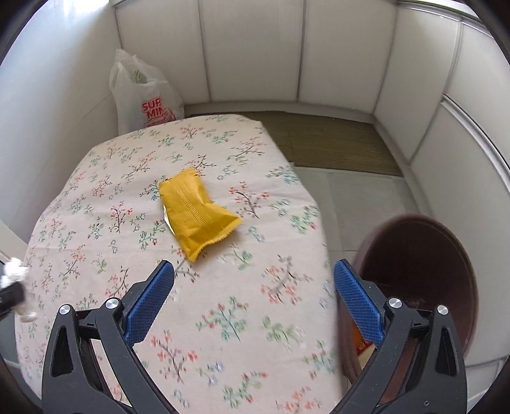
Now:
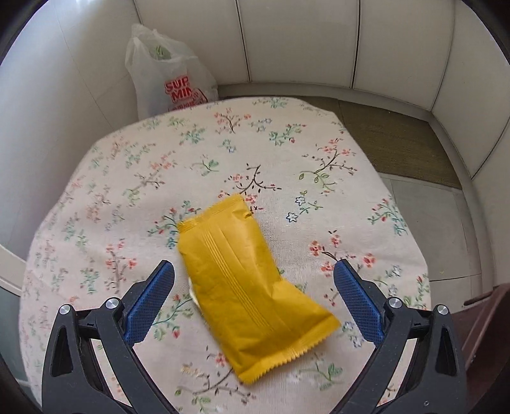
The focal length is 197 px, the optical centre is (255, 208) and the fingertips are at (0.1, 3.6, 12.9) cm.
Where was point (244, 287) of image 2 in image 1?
[191, 201]
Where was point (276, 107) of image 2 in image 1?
[219, 121]
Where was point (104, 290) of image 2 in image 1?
[108, 233]
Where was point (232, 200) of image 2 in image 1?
[188, 170]
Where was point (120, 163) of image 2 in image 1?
[116, 160]
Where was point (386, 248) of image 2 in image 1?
[278, 190]
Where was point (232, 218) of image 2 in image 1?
[187, 176]
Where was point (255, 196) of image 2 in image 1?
[201, 170]
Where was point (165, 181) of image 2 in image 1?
[150, 167]
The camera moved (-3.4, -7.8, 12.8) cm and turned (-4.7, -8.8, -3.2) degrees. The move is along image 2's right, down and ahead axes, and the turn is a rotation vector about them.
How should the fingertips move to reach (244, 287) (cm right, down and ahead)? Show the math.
In image 1: (191, 201)
Lens distortion: small
Without the rotation = (191, 201) rotated by (4.7, 8.8, 3.2) degrees = (224, 183)
Parallax in y = 183 - 287 = -104 px
Pixels from centre = 183 - 208 = -25 px
Depth = (focal length * move down - pixels from centre * move ahead) / parallax = (197 * (-7.8) - (-25) * 12.8) / (-104) = (-1536.6 - (-320)) / (-104) = -1216.6 / (-104) = 11.7 cm
Right of the camera: about -0.7 cm
Down from the camera: about 5.0 cm
From the fingertips = (right, down, depth) - fingertips = (-0.7, 5.0, 11.7) - (0.1, 3.6, 12.9) = (-0.8, 1.4, -1.2) cm
Would closing now pinch that exact spot? yes
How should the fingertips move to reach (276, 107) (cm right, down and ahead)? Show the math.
In image 1: (219, 121)
Lens distortion: too large to triangulate
Estimated depth: about 25.0 cm
Right of the camera: about 2.9 cm
Down from the camera: about -14.1 cm
From the fingertips = (right, down, depth) - fingertips = (2.9, -14.1, 25.0) - (0.1, 3.6, 12.9) = (2.8, -17.7, 12.1) cm
Would closing now pinch that exact spot? no
